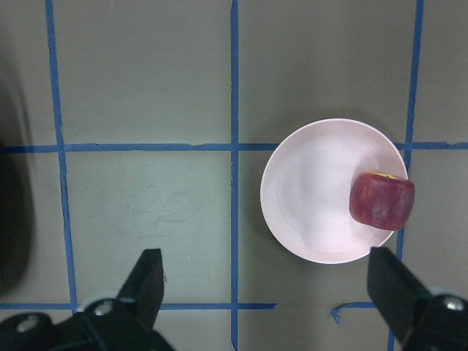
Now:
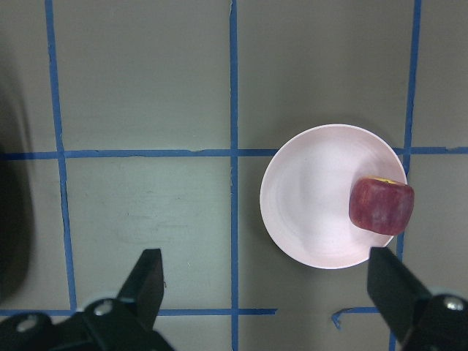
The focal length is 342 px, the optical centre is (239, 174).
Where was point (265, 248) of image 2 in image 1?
[265, 242]
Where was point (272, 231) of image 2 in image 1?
[272, 225]
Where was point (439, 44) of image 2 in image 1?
[441, 38]
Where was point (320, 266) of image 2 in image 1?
[320, 261]
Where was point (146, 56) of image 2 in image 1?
[146, 49]
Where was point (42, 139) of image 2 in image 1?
[41, 132]
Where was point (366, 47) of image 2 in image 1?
[368, 41]
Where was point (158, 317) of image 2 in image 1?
[158, 314]
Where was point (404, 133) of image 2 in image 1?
[405, 128]
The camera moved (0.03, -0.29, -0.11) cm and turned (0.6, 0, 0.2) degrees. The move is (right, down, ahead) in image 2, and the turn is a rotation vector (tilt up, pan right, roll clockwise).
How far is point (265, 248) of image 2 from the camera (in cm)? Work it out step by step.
Same point in image 1: (265, 242)
Lens distortion: small
With the camera's turn undone = (265, 242) rotated by (-0.6, 0, -0.2) degrees = (265, 246)
Parallax in y = 246 - 248 = -2 px, too small to triangulate
Depth by eye ~ 49.0 cm
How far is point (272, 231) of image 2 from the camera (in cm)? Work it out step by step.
Same point in image 1: (272, 225)
Lens distortion: small
With the camera's turn undone = (272, 225) rotated by (-0.6, 0, -0.2) degrees = (272, 229)
Parallax in y = 229 - 231 = -2 px, too small to triangulate
Depth by eye ~ 46.0 cm
